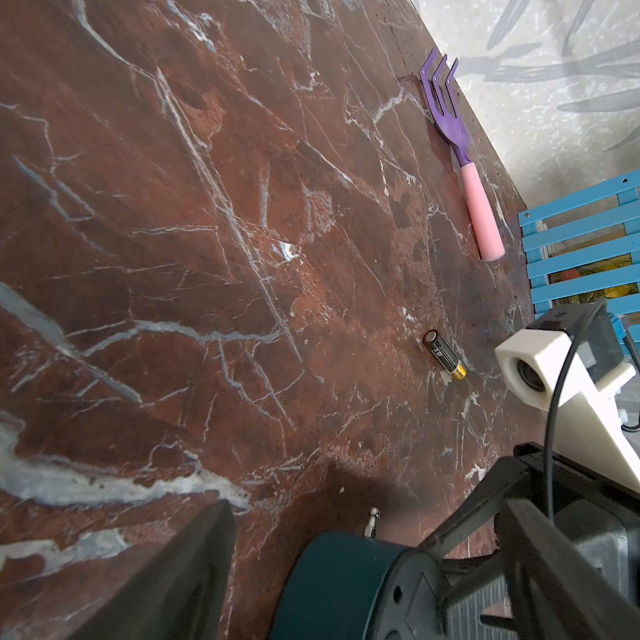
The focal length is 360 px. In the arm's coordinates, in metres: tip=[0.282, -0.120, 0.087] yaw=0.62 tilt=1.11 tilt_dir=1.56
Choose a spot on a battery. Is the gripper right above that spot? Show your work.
Battery: at (433, 341)
Spot straight below the gripper: (215, 499)
Offset right in the picture ≈ 0.156 m
Offset up in the picture ≈ 0.093 m
Picture right, in the arm's axes = (cos(yaw), sin(yaw)) = (cos(0.62), sin(0.62)) = (0.814, 0.581)
Picture up, in the arm's axes = (-sin(yaw), cos(yaw)) = (-0.581, 0.814)
Move = offset right × picture right + offset up × picture up = 0.156 × (0.814, 0.581) + 0.093 × (-0.581, 0.814) = (0.073, 0.166) m
Goal = tip + move = (0.282, -0.120) + (0.073, 0.166) = (0.355, 0.046) m
Length of the move = √(0.073² + 0.166²) = 0.181 m
Lined up (within 0.02 m)? 0.181 ≥ 0.02, so no
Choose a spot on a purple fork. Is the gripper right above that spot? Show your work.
Purple fork: at (444, 108)
Spot straight below the gripper: (215, 499)
Offset right in the picture ≈ 0.203 m
Offset up in the picture ≈ 0.351 m
Picture right, in the arm's axes = (cos(yaw), sin(yaw)) = (cos(0.62), sin(0.62)) = (0.814, 0.581)
Picture up, in the arm's axes = (-sin(yaw), cos(yaw)) = (-0.581, 0.814)
Move = offset right × picture right + offset up × picture up = 0.203 × (0.814, 0.581) + 0.351 × (-0.581, 0.814) = (-0.039, 0.404) m
Goal = tip + move = (0.282, -0.120) + (-0.039, 0.404) = (0.243, 0.284) m
Length of the move = √((-0.039)² + 0.404²) = 0.406 m
Lined up (within 0.02 m)? 0.406 ≥ 0.02, so no
